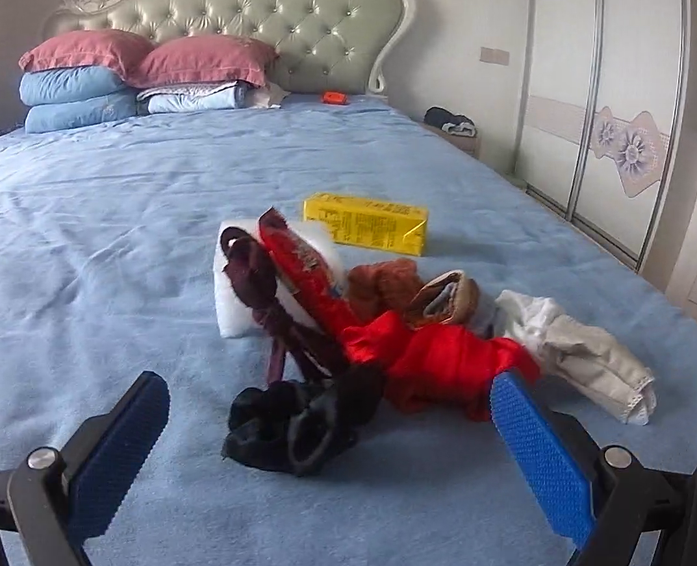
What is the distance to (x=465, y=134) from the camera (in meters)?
1.824

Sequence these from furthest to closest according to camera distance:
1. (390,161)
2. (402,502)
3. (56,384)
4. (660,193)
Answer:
(660,193)
(390,161)
(56,384)
(402,502)

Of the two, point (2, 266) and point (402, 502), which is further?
point (2, 266)

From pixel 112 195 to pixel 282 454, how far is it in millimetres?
535

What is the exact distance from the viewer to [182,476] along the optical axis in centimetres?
16.3

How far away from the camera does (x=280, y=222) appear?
0.219 meters

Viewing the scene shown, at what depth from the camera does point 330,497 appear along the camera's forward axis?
0.528ft

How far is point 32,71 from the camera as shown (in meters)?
1.190

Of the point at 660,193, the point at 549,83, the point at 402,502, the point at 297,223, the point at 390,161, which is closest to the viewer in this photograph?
the point at 402,502

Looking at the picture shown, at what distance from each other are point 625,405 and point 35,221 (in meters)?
0.654

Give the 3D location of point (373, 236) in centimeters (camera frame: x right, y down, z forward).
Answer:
(2.4, -4.4, 38.2)

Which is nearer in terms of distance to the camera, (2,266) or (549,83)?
(2,266)

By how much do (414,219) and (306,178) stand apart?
29.2 cm

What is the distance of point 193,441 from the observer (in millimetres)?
182

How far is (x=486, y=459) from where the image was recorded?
0.589ft

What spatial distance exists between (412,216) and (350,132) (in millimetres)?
717

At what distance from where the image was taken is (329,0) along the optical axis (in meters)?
1.656

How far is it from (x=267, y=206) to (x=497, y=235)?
28.8 cm

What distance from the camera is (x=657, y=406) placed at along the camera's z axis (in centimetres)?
20.3

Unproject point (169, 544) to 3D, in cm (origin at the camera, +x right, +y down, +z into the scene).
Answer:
(-7.3, 11.2, 13.0)

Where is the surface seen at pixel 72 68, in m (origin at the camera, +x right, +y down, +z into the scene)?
(-1.188, -0.918, 1.236)

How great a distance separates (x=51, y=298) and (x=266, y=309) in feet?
0.737

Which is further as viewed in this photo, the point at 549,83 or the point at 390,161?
the point at 549,83
